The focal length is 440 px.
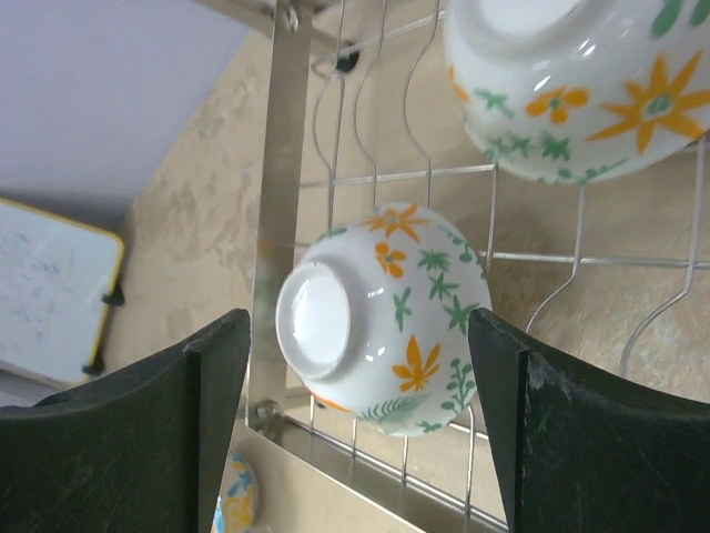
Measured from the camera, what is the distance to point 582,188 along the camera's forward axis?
20.9 cm

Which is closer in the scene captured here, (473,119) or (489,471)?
(473,119)

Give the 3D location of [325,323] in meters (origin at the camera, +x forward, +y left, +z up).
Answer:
(0.191, 0.016, -0.022)

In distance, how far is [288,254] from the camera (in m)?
0.29

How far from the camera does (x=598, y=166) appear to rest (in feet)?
0.52

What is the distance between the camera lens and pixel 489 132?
173 millimetres

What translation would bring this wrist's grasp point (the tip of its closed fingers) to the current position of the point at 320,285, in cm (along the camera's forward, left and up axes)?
(4.5, 1.8, 1.0)

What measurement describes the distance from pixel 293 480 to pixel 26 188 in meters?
0.55

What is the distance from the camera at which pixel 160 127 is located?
1.806 ft

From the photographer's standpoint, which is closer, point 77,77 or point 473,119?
point 473,119

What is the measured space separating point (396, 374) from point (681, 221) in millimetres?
140

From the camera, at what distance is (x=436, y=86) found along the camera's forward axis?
280mm

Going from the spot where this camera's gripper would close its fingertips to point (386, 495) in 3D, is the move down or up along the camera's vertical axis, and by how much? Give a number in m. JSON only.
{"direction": "down", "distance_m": 0.091}

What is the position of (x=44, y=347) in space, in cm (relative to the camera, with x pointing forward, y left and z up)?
(69.8, 51.5, -12.1)

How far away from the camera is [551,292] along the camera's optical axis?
0.22 metres

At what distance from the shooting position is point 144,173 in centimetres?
62.6

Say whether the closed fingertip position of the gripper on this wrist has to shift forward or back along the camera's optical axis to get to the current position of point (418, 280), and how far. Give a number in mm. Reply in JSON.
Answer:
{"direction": "forward", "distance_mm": 35}

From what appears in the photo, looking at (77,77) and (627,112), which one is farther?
(77,77)

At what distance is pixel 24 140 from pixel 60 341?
33.5cm

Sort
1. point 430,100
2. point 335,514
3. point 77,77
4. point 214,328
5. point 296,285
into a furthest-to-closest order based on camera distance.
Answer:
point 77,77
point 335,514
point 430,100
point 296,285
point 214,328

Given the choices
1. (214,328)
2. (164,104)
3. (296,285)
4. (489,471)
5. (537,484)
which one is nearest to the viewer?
(537,484)

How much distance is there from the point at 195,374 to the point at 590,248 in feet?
0.62

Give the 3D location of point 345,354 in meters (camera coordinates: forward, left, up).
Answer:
(0.181, 0.007, -0.034)

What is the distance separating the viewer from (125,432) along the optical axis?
7.2 cm

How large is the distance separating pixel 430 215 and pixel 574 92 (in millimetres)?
87

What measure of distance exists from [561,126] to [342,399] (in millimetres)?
139

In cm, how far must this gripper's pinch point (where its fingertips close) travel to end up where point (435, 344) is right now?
4.8
